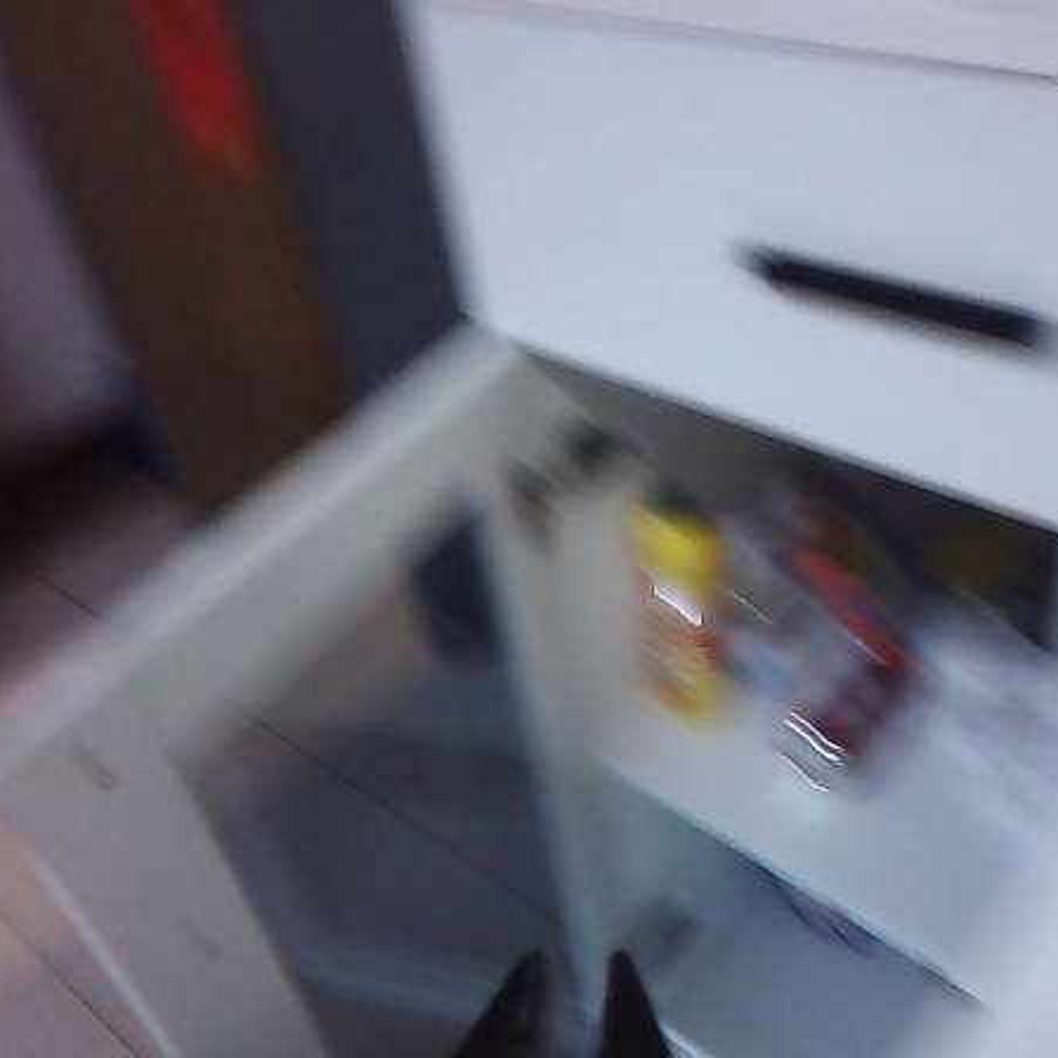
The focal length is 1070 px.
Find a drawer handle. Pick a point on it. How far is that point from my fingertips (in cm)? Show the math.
Where the fingertips would meet: at (572, 981), depth ~ 9.6 cm
Drawer handle: at (908, 301), depth ~ 46.7 cm
Forward = object depth - fingertip depth = 46.7 - 9.6 = 37.1 cm
Right of the fingertips ~ 11.1 cm
Down from the fingertips ~ -15.1 cm
Straight-line distance = sqrt(forward**2 + right**2 + down**2) = sqrt(37.1**2 + 11.1**2 + (-15.1)**2) = 41.6 cm
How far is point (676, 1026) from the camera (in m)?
1.153
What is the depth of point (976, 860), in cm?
82.5
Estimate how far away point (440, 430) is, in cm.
64.2
